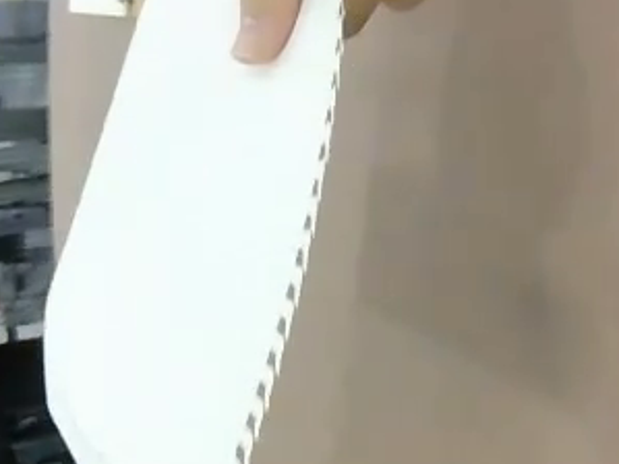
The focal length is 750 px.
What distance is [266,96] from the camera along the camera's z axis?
0.674ft

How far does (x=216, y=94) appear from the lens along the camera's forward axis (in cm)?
22.5

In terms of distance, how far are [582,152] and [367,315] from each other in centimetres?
15.9

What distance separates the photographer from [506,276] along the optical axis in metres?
0.319

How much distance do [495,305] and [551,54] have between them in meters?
0.111

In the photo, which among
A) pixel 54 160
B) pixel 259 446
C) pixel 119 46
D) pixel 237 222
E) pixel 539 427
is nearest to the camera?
pixel 237 222

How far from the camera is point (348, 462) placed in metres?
0.426

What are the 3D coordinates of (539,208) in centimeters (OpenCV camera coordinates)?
(9.4, -1.1, 30.0)

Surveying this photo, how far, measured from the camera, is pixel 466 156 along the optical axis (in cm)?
32.9

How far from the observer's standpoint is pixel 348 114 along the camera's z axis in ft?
1.288

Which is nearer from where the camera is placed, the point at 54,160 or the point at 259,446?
the point at 259,446

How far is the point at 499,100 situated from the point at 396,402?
16.8cm

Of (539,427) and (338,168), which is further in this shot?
(338,168)

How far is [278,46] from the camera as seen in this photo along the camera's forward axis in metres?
0.205

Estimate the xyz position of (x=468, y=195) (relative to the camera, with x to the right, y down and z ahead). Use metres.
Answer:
(0.071, -0.017, 0.331)

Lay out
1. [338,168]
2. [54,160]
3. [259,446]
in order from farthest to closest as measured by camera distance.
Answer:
[54,160] → [259,446] → [338,168]

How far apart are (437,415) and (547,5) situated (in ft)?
0.656

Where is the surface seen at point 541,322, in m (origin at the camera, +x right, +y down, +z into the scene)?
(0.098, 0.036, 0.304)

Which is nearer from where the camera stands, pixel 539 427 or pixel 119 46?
pixel 539 427

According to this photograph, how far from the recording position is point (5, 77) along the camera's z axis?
2.182 meters

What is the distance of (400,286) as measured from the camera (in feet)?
1.231

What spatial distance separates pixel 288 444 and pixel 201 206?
0.981 ft

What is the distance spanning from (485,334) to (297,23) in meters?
0.185
